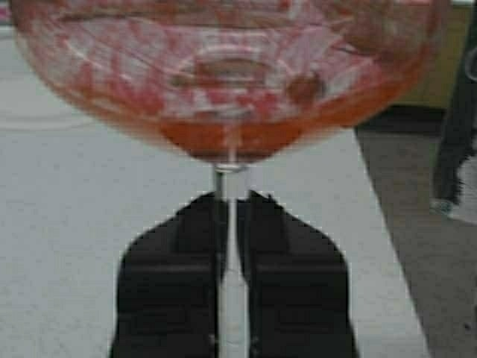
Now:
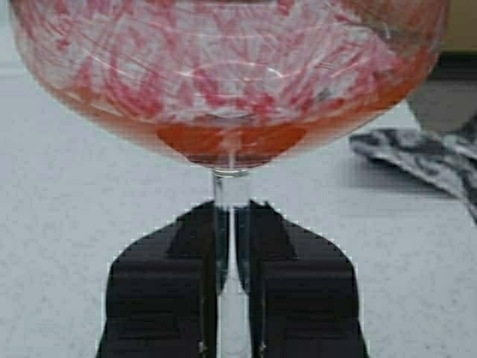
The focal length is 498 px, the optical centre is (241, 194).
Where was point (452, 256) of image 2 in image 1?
[392, 329]
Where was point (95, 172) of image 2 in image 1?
[110, 237]
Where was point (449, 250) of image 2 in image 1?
[391, 323]
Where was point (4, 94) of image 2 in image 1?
[30, 156]
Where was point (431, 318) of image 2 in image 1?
out of view
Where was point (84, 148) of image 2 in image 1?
[100, 214]
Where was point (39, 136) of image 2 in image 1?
[62, 200]
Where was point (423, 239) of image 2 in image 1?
[372, 312]
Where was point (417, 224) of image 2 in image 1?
[368, 299]
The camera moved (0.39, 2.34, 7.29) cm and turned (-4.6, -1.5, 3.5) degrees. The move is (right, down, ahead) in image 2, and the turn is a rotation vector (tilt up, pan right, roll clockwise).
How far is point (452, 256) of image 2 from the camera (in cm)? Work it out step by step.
In image 1: (392, 329)
Lens distortion: small
Without the rotation = (392, 329) rotated by (4.6, 1.5, -3.5) degrees = (410, 278)
Disparity in x = 410 - 452 = -42 px
Pixels from centre = 410 - 241 = 169 px
Depth = (focal length * move right - pixels from centre * move ahead) / disparity = (498 * 0.39 - 169 * 7.29) / (-42) = (194.22 - 1232.01) / (-42) = -1037.79 / (-42) = 24.7 cm
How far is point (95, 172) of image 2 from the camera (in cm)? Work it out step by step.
In image 1: (110, 237)
Lens distortion: small
Without the rotation = (110, 237) rotated by (4.6, 1.5, -3.5) degrees = (126, 204)
Disparity in y = 204 - 172 = 32 px
Pixels from centre = 204 - 194 = 10 px
Depth = (focal length * move down - pixels from centre * move ahead) / disparity = (498 * 2.34 - 10 * 7.29) / 32 = (1165.32 - 72.9) / 32 = 1092.42 / 32 = 34.1 cm
